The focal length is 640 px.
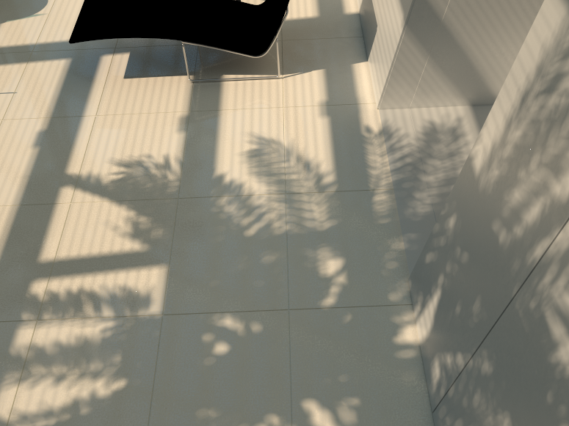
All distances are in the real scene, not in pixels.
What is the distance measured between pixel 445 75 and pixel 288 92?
1378 mm

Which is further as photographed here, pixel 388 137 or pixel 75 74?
pixel 75 74

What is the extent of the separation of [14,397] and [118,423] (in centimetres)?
68

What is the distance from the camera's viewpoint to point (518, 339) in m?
2.70

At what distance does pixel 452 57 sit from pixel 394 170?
107 centimetres

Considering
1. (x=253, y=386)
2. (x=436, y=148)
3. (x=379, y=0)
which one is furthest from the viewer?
(x=379, y=0)

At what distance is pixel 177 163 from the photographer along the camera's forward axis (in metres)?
5.28

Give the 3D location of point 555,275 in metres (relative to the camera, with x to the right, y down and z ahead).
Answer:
(1.07, 0.25, 2.51)

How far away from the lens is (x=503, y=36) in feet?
17.2

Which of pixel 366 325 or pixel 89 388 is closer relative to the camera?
pixel 89 388

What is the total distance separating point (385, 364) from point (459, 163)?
202 cm

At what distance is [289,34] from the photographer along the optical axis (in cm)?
670

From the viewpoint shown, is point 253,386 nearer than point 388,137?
Yes

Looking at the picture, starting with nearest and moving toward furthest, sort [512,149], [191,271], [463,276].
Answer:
[512,149] → [463,276] → [191,271]

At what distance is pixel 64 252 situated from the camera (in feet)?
15.1

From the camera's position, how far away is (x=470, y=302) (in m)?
3.24

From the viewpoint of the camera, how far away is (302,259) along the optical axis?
14.5ft

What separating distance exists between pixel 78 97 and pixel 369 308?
3501 mm

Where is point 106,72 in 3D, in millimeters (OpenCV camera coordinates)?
(-1679, -1305, 6333)

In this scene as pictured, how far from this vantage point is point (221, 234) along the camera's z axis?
4655mm

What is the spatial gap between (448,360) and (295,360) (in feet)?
3.08

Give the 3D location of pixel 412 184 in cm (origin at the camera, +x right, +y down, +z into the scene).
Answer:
(98, -21, 496)

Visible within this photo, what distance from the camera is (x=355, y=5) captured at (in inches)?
279
